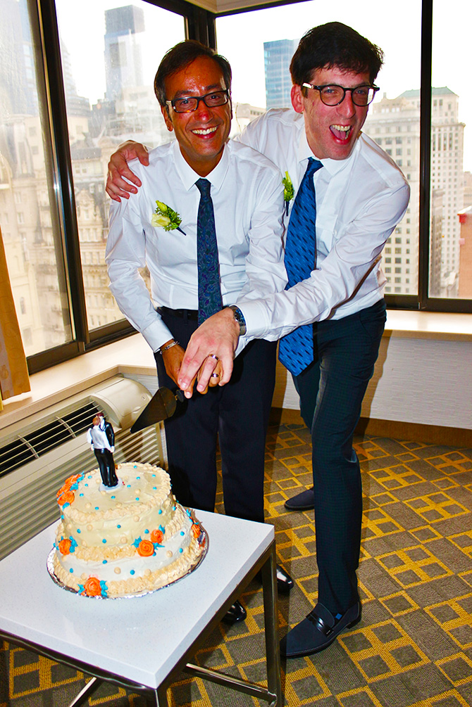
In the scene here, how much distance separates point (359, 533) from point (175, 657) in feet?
3.05

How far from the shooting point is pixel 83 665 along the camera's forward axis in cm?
108

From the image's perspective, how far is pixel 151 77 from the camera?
11.6ft

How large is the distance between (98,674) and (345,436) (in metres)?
0.95

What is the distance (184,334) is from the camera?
75.8 inches

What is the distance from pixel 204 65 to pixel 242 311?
70 centimetres

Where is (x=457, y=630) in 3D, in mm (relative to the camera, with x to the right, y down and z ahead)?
(679, 851, 1905)

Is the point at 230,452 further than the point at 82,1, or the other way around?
the point at 82,1

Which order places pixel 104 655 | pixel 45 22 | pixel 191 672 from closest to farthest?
pixel 104 655 < pixel 191 672 < pixel 45 22

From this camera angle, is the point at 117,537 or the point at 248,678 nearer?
the point at 117,537

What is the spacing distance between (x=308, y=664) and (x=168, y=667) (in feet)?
3.02

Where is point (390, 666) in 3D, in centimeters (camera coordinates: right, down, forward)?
(44, 90, 178)

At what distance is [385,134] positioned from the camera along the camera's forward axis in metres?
3.51

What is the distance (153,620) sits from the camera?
1127mm

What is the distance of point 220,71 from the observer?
1717mm

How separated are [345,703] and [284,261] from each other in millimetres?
1262

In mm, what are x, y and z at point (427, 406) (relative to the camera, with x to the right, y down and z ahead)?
(964, 266, 3133)

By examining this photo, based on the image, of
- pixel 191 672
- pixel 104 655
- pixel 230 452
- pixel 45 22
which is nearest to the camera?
pixel 104 655

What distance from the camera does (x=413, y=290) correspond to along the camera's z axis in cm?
360

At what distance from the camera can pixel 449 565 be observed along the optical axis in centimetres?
223

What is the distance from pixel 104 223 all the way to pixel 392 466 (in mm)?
1918

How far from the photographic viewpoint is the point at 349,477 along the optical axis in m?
1.81

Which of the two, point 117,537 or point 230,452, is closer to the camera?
point 117,537
